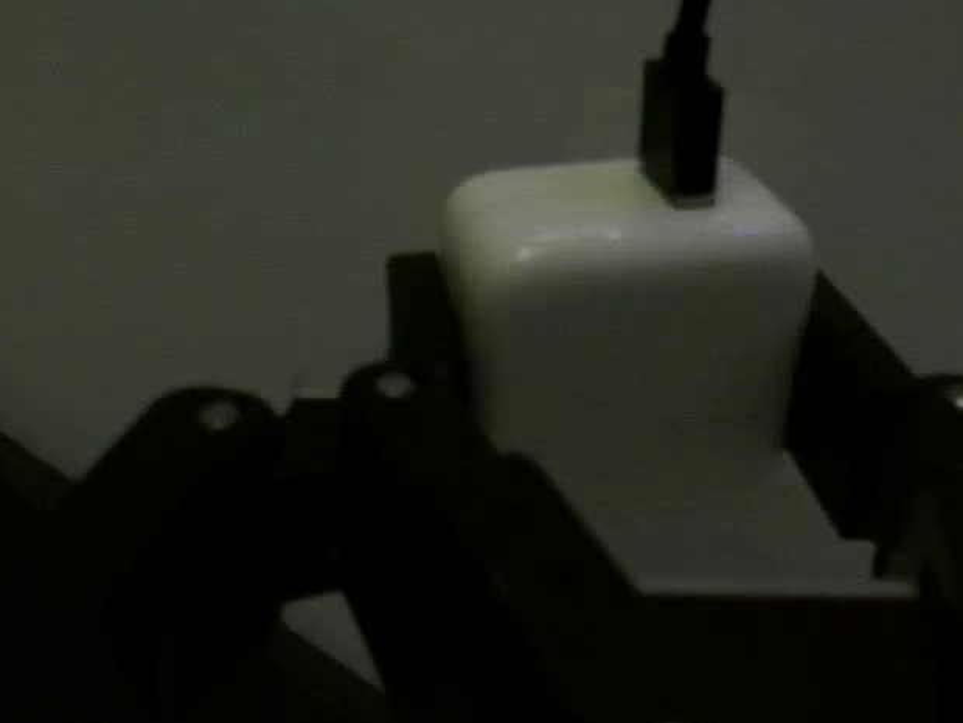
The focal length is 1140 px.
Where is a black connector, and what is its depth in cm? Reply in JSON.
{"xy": [682, 95], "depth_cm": 14.8}
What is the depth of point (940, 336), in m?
0.193
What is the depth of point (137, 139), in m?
0.237
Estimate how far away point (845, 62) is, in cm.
18.9
